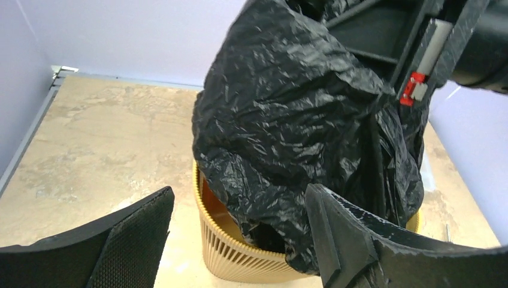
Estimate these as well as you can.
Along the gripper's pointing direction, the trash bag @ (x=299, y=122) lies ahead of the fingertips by 3.8 centimetres.
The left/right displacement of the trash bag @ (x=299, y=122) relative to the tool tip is 3.4 centimetres right.
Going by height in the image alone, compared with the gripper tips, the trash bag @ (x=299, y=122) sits higher.
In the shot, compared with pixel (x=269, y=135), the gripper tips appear lower.
